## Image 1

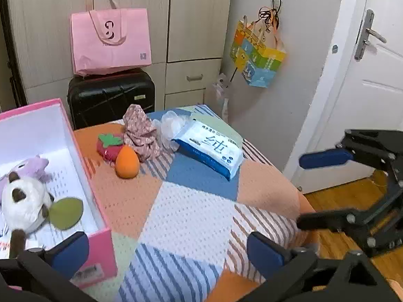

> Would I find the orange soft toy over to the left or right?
left
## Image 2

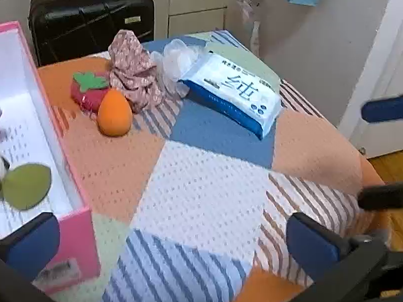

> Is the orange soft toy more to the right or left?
left
